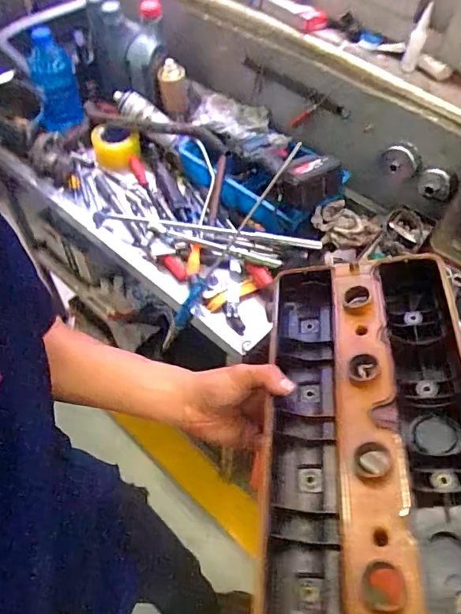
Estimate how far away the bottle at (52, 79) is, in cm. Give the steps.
Opposite edges: (39, 26), (66, 132)
True span ≈ 26.6 cm
Span in the image = √((66 − 39)² + (132 − 26)²) = 109 px
Focal length ≈ 470 px
Distance from the camera = focal length × true span / span in the image = 470 × 26.6 / 109 = 114.7 cm
